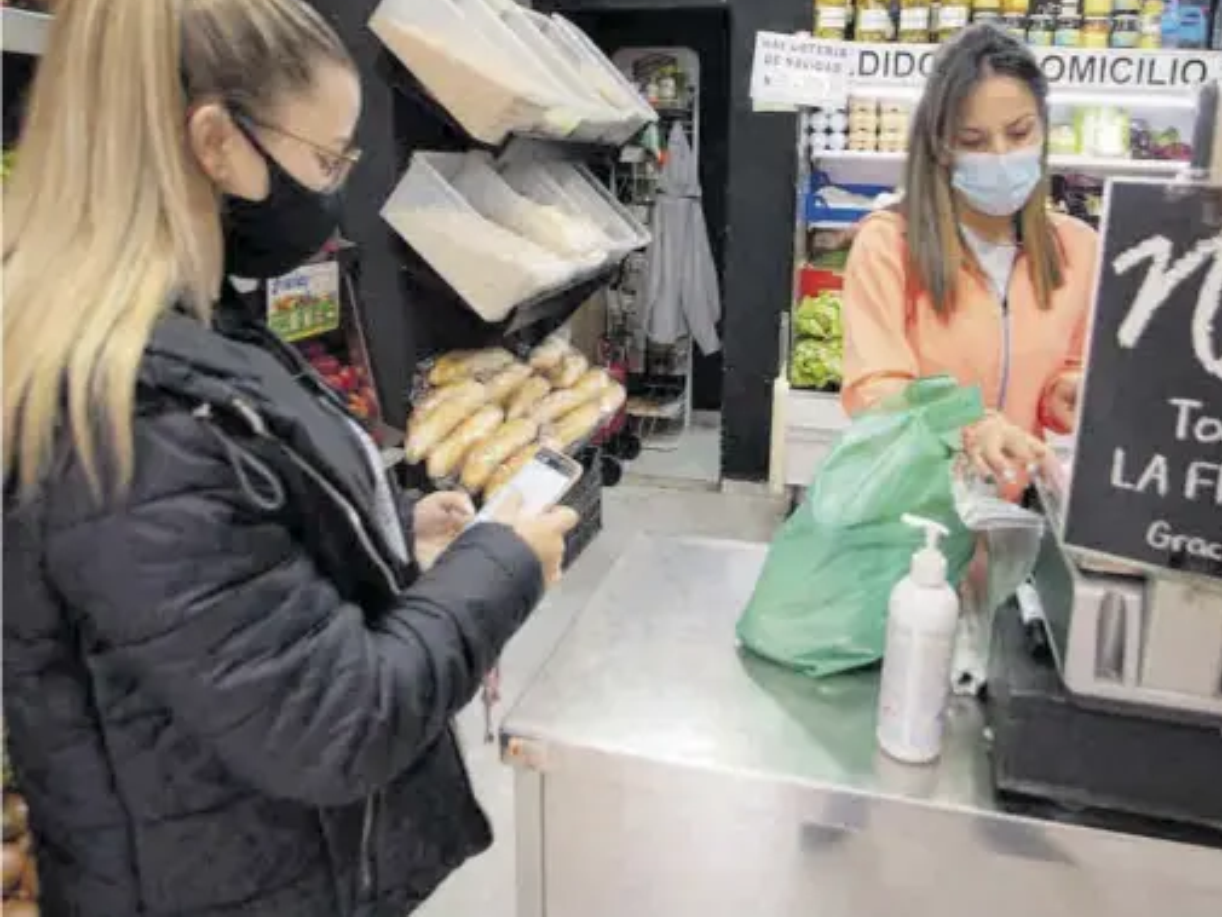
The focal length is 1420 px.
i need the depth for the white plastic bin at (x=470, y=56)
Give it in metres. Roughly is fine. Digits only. 2.47
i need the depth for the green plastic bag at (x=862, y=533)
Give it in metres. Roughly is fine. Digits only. 1.40
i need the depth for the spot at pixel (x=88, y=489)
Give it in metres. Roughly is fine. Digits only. 1.10
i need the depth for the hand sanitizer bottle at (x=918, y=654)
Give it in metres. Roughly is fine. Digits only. 1.28
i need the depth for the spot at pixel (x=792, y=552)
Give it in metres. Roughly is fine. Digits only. 1.44
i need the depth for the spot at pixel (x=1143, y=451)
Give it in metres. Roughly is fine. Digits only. 1.17
